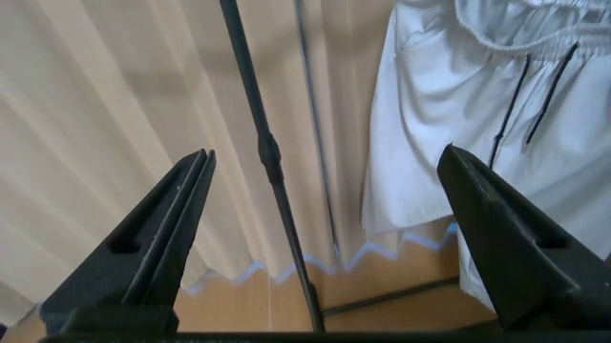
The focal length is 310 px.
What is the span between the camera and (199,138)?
30.85 inches

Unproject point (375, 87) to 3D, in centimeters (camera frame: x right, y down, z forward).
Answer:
(15.5, -17.7, 65.8)

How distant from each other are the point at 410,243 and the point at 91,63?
1.14 meters

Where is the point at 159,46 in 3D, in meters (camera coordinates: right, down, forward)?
(-0.283, -0.250, 0.622)

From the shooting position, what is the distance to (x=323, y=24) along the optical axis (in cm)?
59.8

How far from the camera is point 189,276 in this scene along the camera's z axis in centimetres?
119.4

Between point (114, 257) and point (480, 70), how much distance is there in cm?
55.4

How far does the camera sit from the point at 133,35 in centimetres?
59.2

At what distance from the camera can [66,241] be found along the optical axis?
977 millimetres

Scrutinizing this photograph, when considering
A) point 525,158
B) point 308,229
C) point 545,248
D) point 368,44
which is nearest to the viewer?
point 545,248

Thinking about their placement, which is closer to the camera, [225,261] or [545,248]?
[545,248]

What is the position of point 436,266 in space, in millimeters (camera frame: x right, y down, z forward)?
(492, 349, 1133)

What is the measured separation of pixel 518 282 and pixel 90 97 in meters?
0.82

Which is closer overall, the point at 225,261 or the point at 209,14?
the point at 209,14

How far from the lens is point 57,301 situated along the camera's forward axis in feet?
0.28

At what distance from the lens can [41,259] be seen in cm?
103.9

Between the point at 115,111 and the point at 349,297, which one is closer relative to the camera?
the point at 115,111

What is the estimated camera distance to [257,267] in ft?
3.99

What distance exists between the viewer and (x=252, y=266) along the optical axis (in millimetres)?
1219

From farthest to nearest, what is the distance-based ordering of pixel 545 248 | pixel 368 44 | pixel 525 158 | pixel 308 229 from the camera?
pixel 308 229
pixel 368 44
pixel 525 158
pixel 545 248

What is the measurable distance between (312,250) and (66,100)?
86.3 centimetres

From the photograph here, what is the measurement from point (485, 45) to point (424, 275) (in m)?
0.90

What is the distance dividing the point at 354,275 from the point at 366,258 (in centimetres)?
8.3
